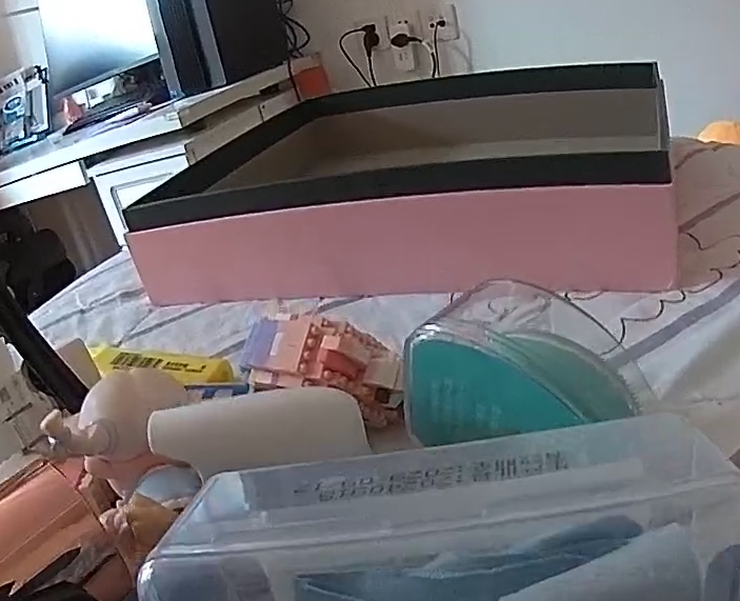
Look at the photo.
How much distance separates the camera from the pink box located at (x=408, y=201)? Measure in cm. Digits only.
27.5
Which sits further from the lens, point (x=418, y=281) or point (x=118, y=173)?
point (x=118, y=173)
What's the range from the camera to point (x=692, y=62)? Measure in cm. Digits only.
122.8
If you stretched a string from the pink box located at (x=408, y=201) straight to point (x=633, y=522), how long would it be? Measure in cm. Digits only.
21.4
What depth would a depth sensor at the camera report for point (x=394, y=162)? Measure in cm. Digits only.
49.3
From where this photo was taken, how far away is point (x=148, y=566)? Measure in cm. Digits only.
8.3
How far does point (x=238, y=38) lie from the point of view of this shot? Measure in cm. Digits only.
137.0
